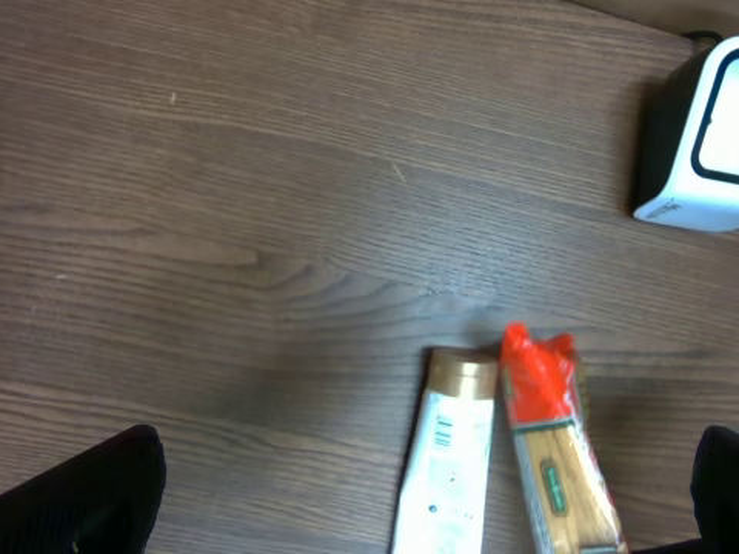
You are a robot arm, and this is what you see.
Q: Along the viewing direction, how far away is pixel column 156, row 383?
A: around 14.6 inches
Q: Can you estimate how far pixel column 13, row 462 is from pixel column 123, row 206?
A: around 7.5 inches
Q: How far is pixel column 228, row 33 from where the picture was taken?
A: around 15.2 inches
Q: From where this photo was taken, how far away is pixel column 294, row 456?
A: around 14.6 inches
Q: Tell me the distance from the camera to pixel column 76, row 391.
A: around 14.6 inches
Q: How far is pixel column 13, row 462 from me, looking through this camera?
A: around 14.4 inches
